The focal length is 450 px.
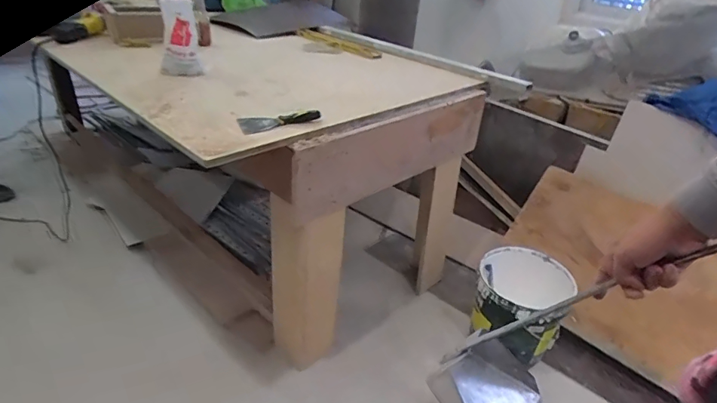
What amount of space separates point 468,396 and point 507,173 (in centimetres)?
150.7

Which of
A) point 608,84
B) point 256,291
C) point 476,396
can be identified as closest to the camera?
point 476,396

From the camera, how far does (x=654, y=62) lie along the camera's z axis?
69.38 inches

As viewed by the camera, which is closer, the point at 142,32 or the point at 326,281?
the point at 326,281

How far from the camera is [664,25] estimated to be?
1.70 meters

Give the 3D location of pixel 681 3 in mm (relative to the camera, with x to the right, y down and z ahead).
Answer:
(1176, -722, 1663)

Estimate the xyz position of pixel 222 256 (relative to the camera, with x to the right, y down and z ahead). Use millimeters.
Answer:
(-494, 199, 1644)

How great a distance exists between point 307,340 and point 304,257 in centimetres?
38.3

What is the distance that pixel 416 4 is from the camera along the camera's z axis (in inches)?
95.83

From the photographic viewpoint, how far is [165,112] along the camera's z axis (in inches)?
44.01

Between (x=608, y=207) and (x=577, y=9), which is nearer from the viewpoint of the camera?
(x=608, y=207)

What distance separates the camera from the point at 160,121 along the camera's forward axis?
1.06 metres

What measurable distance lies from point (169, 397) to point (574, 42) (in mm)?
2125

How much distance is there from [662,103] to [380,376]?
1437mm

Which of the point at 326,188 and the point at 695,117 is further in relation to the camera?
the point at 695,117

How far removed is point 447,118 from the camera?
139.0 centimetres

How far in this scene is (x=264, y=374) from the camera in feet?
4.82

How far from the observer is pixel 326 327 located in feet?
5.04

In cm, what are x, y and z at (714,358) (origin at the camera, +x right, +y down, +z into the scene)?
(50.7, 22.3, 64.9)

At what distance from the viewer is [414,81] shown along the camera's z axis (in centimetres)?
155.4

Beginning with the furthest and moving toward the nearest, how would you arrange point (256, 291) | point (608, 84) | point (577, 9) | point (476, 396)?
point (577, 9), point (608, 84), point (256, 291), point (476, 396)

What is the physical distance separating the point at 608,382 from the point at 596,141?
0.92m

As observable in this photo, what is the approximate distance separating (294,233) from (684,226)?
2.657ft
